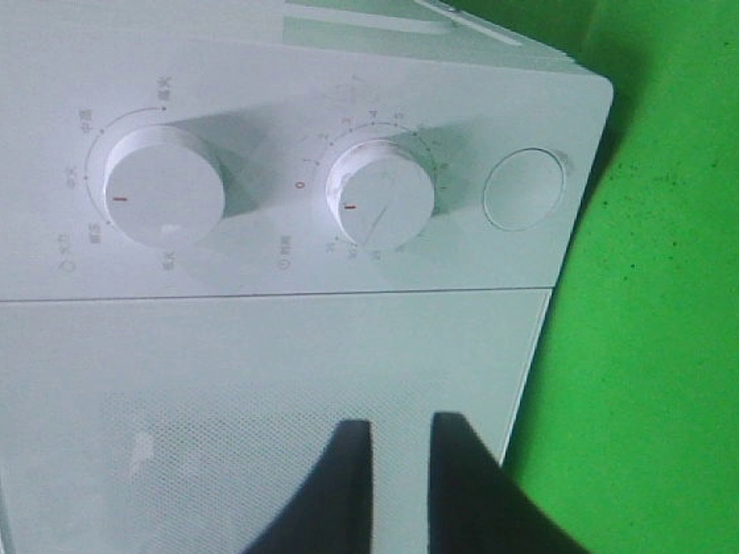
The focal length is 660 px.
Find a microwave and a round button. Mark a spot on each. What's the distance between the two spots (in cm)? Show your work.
Microwave: pixel (255, 396), depth ≈ 28.7 cm
Round button: pixel (524, 190), depth ≈ 26.1 cm
Gap in the image plane ≈ 14.1 cm
Depth gap = 28.7 − 26.1 = 2.6 cm
Straight-line distance = √(gap in the image plane² + depth gap²) = √(14.1² + 2.6²) = 14.3 cm
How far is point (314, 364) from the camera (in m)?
0.285
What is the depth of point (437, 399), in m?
0.314
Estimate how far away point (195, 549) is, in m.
0.320
